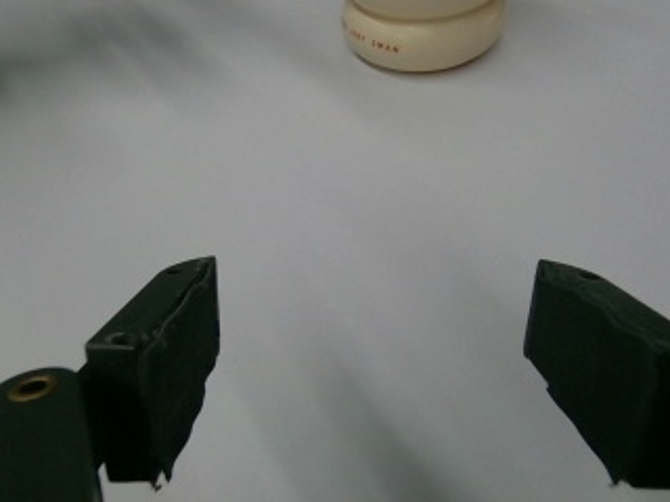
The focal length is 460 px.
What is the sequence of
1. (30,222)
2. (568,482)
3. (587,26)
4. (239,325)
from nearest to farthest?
(568,482), (239,325), (30,222), (587,26)

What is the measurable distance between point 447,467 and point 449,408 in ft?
0.063

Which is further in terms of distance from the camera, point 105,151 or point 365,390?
point 105,151

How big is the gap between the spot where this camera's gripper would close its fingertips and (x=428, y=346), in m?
0.073

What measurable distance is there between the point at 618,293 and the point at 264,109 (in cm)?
23.5

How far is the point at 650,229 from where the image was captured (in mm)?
193

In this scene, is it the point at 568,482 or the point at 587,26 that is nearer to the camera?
the point at 568,482

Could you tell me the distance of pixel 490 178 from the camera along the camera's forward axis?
0.221 meters

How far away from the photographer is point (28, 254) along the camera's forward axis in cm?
22.5

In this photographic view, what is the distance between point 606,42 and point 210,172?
251 millimetres

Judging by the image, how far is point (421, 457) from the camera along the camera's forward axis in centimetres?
14.9

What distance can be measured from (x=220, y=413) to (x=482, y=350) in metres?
0.099

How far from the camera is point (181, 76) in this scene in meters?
0.312

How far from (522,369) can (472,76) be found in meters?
0.185

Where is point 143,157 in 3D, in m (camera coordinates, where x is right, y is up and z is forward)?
(-0.111, 0.054, 0.262)

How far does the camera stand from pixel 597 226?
197mm

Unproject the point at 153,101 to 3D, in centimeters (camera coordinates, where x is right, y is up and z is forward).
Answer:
(-11.9, 9.8, 29.7)

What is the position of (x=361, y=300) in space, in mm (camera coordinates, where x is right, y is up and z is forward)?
(11, -20, 188)

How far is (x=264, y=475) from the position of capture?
0.151 metres

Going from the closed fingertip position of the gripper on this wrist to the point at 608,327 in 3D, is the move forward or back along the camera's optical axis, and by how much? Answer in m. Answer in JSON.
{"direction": "back", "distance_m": 0.037}

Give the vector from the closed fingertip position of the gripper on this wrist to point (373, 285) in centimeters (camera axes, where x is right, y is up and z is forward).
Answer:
(0.9, -0.8, 7.9)

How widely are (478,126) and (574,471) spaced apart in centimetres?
17.1

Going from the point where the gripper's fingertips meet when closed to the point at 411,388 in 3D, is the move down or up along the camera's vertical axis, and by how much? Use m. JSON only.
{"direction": "down", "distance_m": 0.043}

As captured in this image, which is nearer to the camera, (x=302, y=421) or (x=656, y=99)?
(x=302, y=421)

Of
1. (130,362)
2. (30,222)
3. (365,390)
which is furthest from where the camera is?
(30,222)

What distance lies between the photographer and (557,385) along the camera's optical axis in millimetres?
89

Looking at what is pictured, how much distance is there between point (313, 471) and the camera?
0.493 ft
